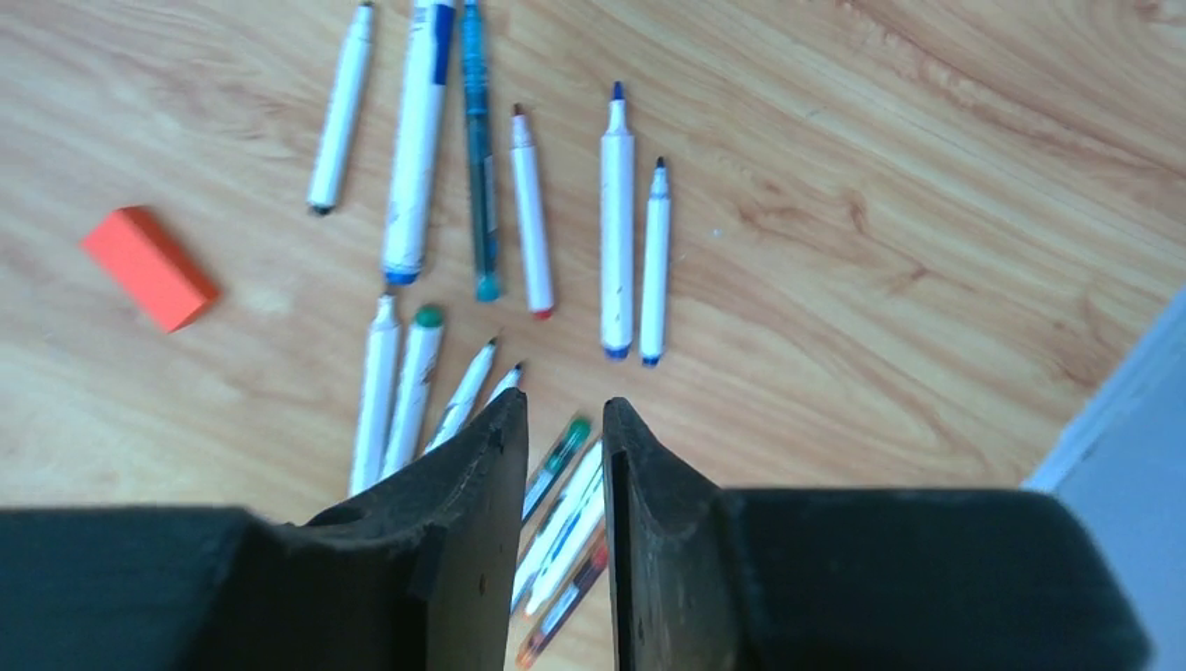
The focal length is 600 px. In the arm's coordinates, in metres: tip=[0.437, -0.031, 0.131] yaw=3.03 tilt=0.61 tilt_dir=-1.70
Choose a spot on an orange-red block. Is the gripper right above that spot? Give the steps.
Orange-red block: pixel (129, 245)
Going straight down, the gripper lands at: (574, 302)
Gap right in the image ≈ -0.185 m
Gap up in the image ≈ 0.029 m
Image right, in the arm's axes = (cos(yaw), sin(yaw)) = (cos(3.03), sin(3.03)) = (-0.994, 0.111)
Image up, in the arm's axes = (-sin(yaw), cos(yaw)) = (-0.111, -0.994)
Move = gap right * image right + gap up * image up = -0.185 * (-0.994, 0.111) + 0.029 * (-0.111, -0.994) = (0.181, -0.049) m
New position = tip + move = (0.437, -0.031) + (0.181, -0.049) = (0.618, -0.080) m
Distance to move = sqrt(0.181^2 + (-0.049)^2) = 0.188 m
Lined up (within 0.02 m)? 0.188 >= 0.02, so no
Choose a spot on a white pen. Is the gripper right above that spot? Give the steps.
White pen: pixel (355, 48)
Going straight down, the gripper lands at: (574, 302)
Gap right in the image ≈ -0.082 m
Gap up in the image ≈ 0.103 m
Image right, in the arm's axes = (cos(yaw), sin(yaw)) = (cos(3.03), sin(3.03)) = (-0.994, 0.111)
Image up, in the arm's axes = (-sin(yaw), cos(yaw)) = (-0.111, -0.994)
Move = gap right * image right + gap up * image up = -0.082 * (-0.994, 0.111) + 0.103 * (-0.111, -0.994) = (0.070, -0.111) m
New position = tip + move = (0.437, -0.031) + (0.070, -0.111) = (0.507, -0.142) m
Distance to move = sqrt(0.070^2 + (-0.111)^2) = 0.131 m
Lined up (within 0.02 m)? 0.131 >= 0.02, so no
